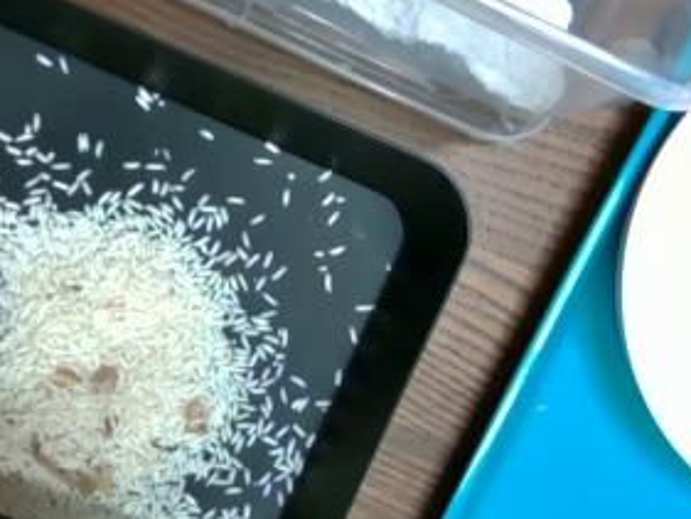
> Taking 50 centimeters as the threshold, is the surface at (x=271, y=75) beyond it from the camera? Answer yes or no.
no
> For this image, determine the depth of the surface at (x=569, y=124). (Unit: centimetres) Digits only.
32.3
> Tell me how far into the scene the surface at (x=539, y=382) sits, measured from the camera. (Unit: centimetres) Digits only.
32.0
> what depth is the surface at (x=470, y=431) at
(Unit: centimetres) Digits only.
31.7
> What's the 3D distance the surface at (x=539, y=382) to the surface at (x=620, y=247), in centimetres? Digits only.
5.8
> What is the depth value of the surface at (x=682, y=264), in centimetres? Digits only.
31.8
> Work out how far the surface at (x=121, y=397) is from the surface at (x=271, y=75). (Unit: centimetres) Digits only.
13.0
